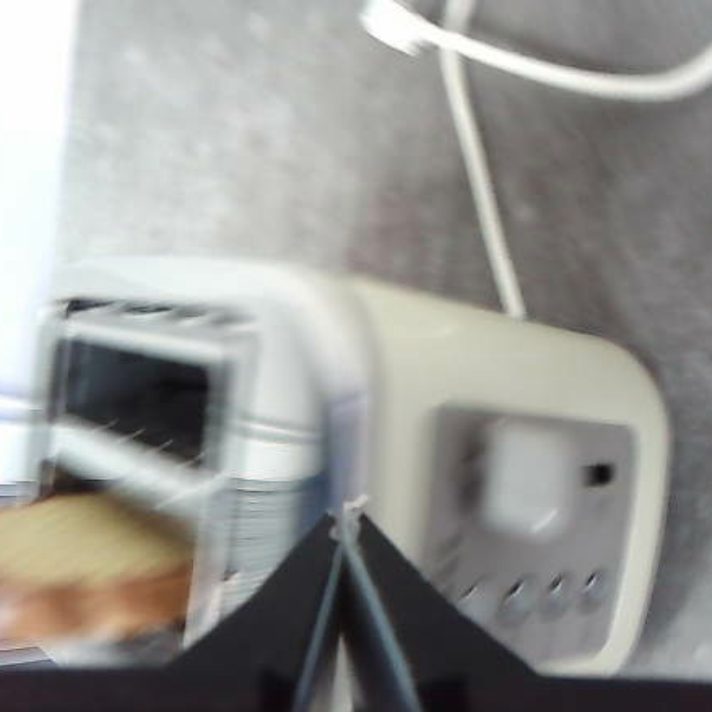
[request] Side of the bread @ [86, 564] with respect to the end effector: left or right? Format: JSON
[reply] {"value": "left"}
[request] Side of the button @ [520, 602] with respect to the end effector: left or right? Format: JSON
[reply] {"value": "right"}
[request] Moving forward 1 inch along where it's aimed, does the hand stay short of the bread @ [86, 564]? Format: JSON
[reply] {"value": true}
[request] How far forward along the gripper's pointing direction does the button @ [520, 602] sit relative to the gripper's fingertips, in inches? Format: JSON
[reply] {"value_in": 2.9}
